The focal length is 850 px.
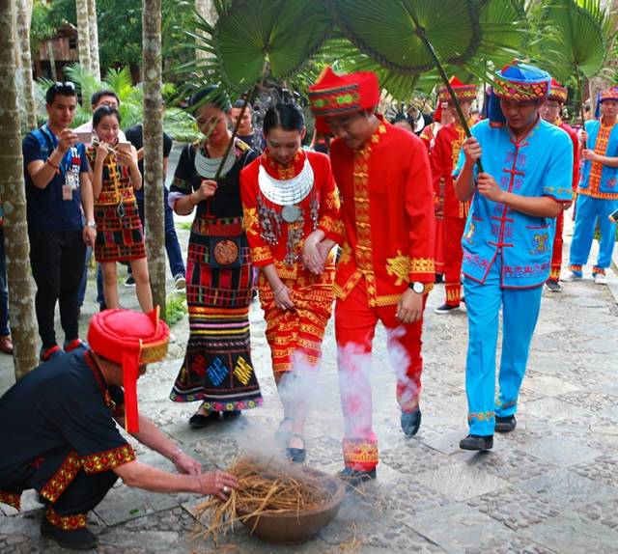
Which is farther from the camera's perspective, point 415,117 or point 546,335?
point 415,117

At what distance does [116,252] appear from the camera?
677 cm

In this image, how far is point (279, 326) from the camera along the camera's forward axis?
14.9 ft

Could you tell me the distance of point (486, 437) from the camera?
4.55 meters

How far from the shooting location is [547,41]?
4.96m

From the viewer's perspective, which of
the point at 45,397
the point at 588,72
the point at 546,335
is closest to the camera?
the point at 45,397

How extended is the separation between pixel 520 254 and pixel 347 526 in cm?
174

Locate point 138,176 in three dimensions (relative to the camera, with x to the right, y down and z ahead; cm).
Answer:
(-140, -83, 702)

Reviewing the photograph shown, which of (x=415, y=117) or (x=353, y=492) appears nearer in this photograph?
(x=353, y=492)

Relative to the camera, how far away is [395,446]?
4.67 m

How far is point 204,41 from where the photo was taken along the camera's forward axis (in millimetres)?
3826

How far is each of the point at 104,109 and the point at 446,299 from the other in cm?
353

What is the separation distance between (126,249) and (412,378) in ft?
10.3

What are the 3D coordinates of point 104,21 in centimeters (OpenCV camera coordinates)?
(-702, -878, 2925)

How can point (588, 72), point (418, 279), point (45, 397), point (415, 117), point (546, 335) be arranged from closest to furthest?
point (45, 397) < point (418, 279) < point (588, 72) < point (546, 335) < point (415, 117)

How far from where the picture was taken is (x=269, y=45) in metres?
3.81

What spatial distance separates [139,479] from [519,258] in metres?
2.33

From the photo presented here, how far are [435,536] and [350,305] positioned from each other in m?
1.16

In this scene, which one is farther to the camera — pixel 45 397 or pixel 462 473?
pixel 462 473

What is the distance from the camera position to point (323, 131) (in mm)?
4094

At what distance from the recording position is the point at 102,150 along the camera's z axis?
667cm

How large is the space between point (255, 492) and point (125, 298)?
15.7 ft

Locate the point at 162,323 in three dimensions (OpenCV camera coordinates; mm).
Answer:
(-580, 186, 3375)
